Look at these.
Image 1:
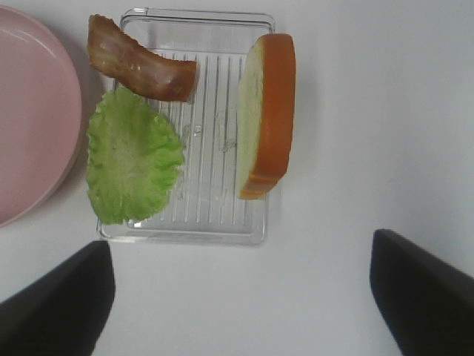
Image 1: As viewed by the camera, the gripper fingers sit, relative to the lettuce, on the right.
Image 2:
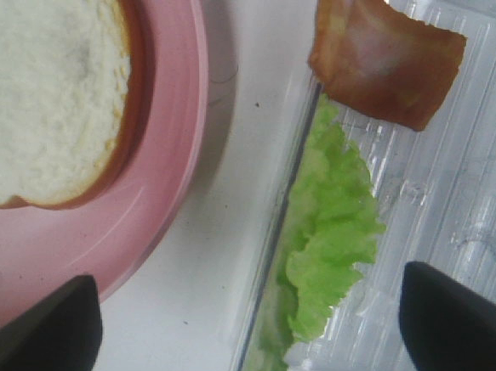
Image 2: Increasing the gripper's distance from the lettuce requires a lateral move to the left.
